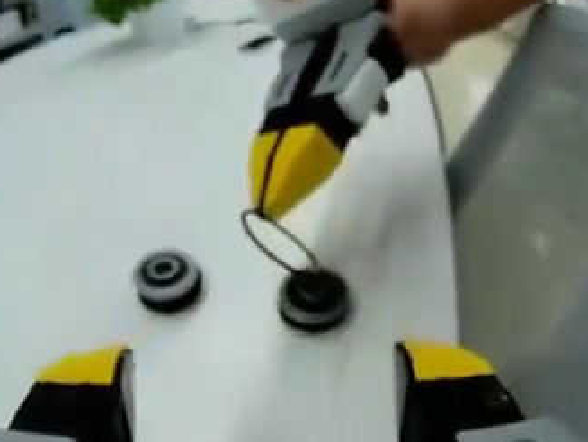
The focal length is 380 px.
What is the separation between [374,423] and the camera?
173mm

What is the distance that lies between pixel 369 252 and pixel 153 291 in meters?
0.148

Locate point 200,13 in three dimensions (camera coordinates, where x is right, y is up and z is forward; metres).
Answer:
(-0.309, 0.700, 1.125)

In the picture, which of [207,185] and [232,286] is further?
[207,185]

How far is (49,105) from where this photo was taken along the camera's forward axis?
1.707ft

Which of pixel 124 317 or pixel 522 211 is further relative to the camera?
pixel 522 211

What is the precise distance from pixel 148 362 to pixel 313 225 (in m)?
0.157

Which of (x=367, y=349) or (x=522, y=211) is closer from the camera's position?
(x=367, y=349)

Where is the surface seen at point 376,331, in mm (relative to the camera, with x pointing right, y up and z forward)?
(50, -66, 218)

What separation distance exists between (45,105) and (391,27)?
579mm

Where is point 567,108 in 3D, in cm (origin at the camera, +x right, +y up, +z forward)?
(21.0, 7.5, 22.5)

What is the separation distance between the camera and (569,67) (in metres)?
0.219

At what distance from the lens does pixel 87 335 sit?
20.7 centimetres

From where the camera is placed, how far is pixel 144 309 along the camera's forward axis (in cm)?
22.7

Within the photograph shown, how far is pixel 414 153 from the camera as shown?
1.224ft

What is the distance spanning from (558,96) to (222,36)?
0.777m

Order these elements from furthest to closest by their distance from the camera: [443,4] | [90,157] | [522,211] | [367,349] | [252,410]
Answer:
[90,157] > [522,211] > [443,4] > [367,349] > [252,410]

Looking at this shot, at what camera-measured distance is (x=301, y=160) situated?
0.183 m

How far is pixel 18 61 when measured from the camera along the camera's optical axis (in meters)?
0.846

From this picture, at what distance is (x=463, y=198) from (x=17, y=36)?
8.632 feet

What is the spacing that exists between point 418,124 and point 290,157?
296 mm

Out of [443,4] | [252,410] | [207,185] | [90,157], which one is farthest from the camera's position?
[90,157]

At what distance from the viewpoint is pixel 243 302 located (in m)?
0.235
